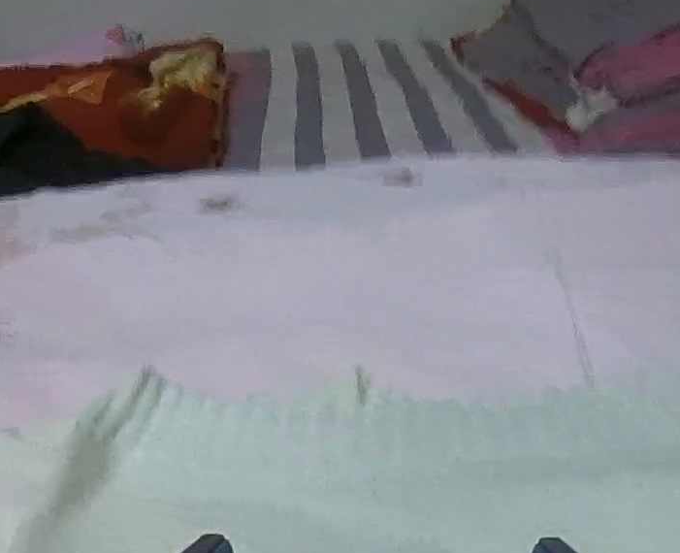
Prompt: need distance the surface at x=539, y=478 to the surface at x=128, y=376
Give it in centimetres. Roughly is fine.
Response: 16 cm

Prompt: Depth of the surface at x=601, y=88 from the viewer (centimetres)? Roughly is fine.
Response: 118 cm

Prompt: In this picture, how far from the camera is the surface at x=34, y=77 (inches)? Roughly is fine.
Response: 51 in

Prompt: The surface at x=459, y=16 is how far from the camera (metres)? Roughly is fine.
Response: 1.74 m

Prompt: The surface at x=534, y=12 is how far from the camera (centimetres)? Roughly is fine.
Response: 142 cm

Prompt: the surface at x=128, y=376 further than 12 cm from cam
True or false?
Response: true

